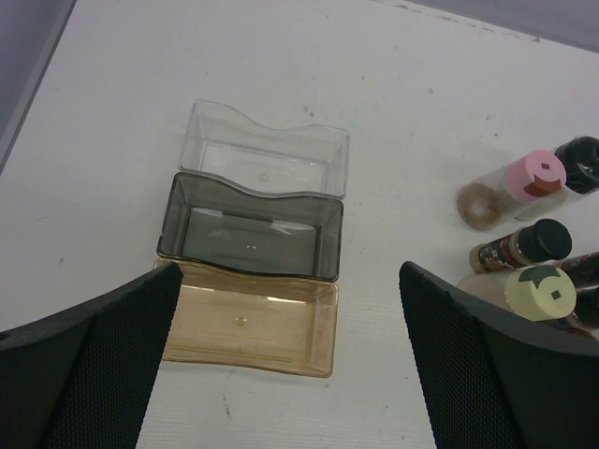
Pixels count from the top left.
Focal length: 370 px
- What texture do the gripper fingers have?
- The black gripper fingers have fine ridges running along them.
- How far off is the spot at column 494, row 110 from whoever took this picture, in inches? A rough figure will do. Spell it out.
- twenty inches
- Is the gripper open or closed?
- It is open
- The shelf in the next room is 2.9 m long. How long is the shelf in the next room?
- The shelf in the next room is 2.9 m long.
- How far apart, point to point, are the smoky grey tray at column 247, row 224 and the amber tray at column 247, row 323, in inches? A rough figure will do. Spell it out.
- four inches
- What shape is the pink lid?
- Round
